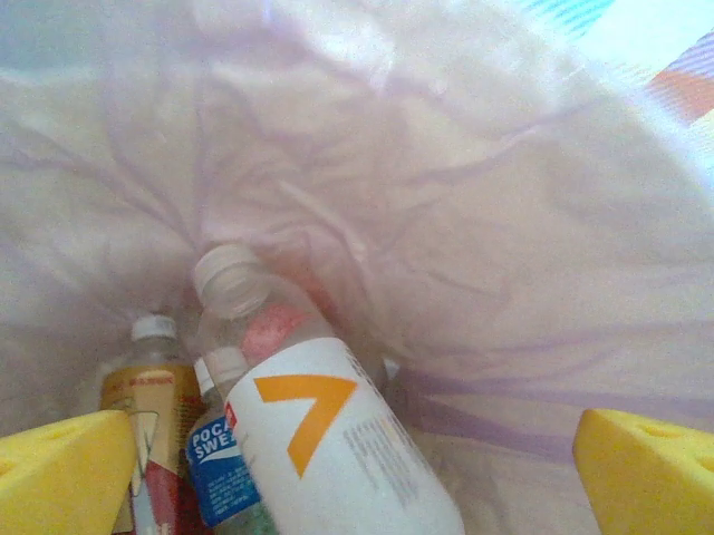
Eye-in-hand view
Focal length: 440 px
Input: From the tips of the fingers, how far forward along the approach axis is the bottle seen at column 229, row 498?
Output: That'd be 7.6 centimeters.
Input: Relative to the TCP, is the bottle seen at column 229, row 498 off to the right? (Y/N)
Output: N
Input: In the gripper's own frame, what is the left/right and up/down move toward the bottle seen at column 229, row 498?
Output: Shift 6.1 centimeters left and 12.5 centimeters down.
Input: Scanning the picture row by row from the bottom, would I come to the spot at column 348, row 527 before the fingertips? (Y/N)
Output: Y.
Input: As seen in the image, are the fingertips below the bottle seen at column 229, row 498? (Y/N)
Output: N.
